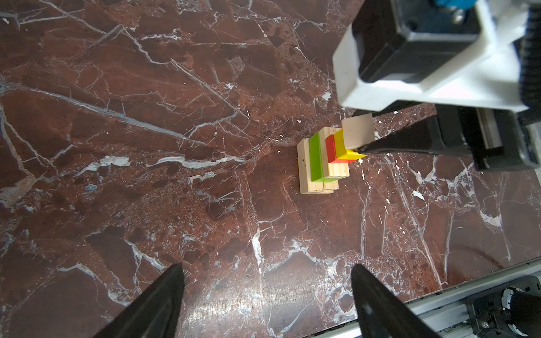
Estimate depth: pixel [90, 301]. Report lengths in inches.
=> 8.0 in
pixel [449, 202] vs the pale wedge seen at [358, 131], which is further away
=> pixel [449, 202]
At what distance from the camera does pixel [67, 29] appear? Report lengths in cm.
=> 25.5 cm
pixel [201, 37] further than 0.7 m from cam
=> no
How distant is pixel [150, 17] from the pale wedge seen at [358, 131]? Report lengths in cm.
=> 34.3 cm
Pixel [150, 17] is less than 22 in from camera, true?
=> yes
